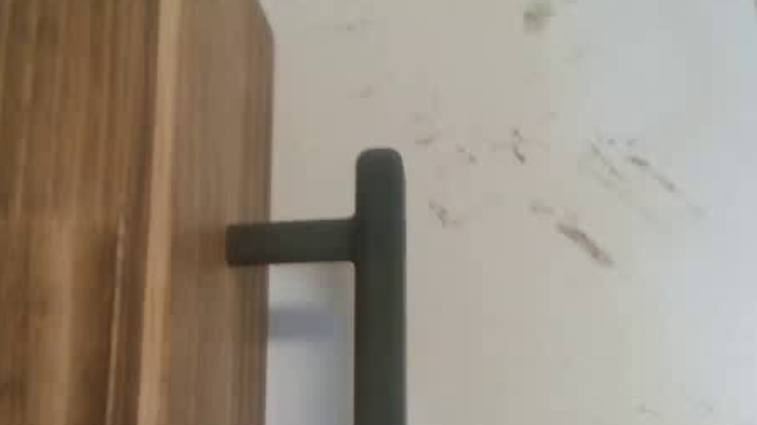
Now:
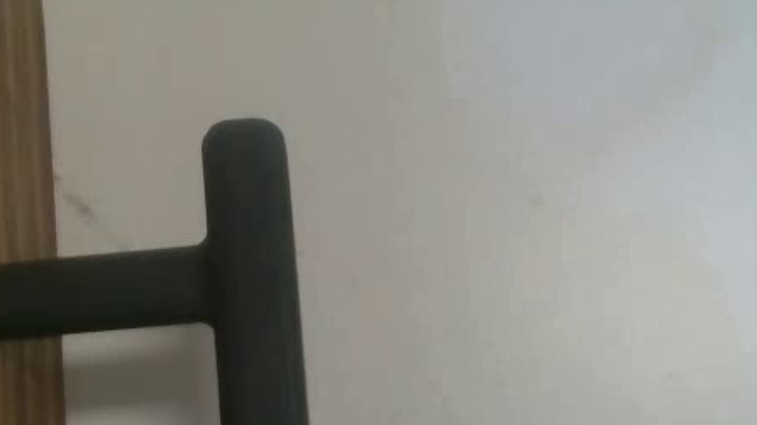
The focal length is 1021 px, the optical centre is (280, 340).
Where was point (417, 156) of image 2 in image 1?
out of view
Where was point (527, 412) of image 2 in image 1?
out of view
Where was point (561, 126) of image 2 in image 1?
out of view
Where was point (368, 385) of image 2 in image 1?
out of view
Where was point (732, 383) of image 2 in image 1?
out of view
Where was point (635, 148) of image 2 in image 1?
out of view
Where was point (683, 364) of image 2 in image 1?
out of view
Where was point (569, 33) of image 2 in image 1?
out of view
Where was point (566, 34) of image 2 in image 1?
out of view
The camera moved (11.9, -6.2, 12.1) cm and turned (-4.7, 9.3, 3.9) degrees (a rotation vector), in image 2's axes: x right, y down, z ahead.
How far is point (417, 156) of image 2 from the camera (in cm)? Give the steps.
In image 1: out of view, so can't triangulate
Depth by eye ≈ 24.4 cm
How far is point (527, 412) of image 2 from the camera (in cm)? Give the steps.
In image 1: out of view, so can't triangulate
Depth by eye ≈ 23.2 cm
